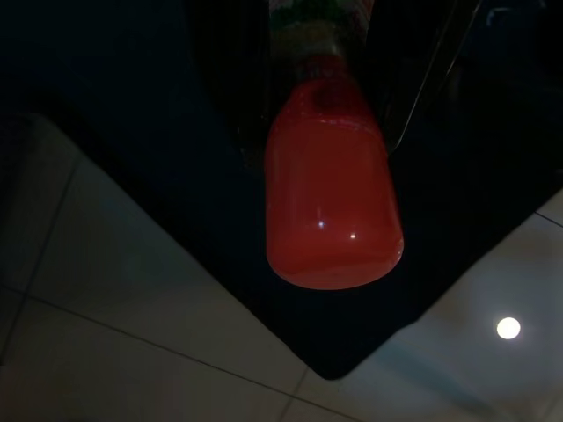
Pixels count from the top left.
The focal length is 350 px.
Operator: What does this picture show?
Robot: A red-orange bottle appears in front of a dark surface with a corner, with a light tiled floor visible beyond it.
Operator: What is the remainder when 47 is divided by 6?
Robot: The remainder is 5.
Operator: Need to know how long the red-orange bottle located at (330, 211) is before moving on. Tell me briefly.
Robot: 5.2 centimetres or so.
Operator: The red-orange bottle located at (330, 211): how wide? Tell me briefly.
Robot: 2.4 centimetres wide.
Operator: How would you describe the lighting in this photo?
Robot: Dim and dark
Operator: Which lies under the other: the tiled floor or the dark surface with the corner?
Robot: The tiled floor is under the dark surface.
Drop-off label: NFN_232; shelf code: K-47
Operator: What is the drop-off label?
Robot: NFN_232
